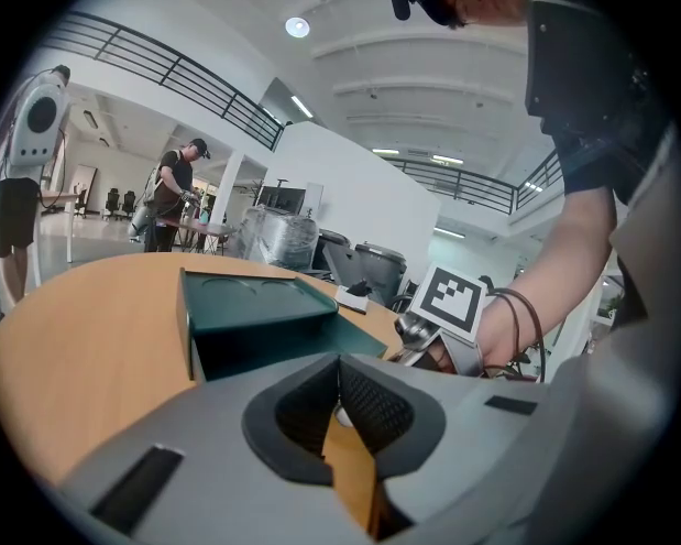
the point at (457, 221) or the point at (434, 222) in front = point at (434, 222)
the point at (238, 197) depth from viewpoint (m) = 4.41
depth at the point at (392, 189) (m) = 2.61
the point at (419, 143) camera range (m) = 4.71
